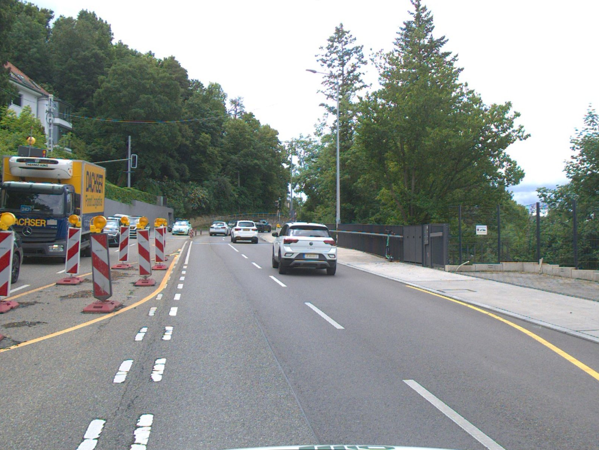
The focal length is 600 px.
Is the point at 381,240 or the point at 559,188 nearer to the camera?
the point at 559,188

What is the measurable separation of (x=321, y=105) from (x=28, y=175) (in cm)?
3374

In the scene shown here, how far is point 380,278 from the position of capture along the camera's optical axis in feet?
59.5

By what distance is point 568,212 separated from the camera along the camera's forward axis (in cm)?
2122

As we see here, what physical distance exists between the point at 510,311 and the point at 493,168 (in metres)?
15.5

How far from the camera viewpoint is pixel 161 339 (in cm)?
787

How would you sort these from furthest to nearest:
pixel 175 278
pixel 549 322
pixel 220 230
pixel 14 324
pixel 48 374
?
pixel 220 230 → pixel 175 278 → pixel 549 322 → pixel 14 324 → pixel 48 374

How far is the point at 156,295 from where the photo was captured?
41.2 feet

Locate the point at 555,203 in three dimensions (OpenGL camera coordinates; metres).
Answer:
(9.11, 0.72, -21.29)

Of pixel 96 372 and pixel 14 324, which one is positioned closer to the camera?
pixel 96 372

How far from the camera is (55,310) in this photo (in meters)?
10.3

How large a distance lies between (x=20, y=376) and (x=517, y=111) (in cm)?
2199

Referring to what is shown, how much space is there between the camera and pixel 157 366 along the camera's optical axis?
647 cm

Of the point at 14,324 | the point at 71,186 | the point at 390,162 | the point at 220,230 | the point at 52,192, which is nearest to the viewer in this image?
the point at 14,324

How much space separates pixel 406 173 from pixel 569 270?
387 inches

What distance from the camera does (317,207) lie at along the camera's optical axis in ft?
197

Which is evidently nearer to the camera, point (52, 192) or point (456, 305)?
point (456, 305)

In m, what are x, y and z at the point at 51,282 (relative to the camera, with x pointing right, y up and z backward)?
(-5.84, -1.30, -14.43)

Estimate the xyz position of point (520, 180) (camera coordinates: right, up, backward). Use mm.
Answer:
(9246, 1754, -25078)

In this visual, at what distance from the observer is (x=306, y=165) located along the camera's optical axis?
208 ft

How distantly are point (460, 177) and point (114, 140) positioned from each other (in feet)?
201

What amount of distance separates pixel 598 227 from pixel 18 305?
57.9 ft

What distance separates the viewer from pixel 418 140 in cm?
2521
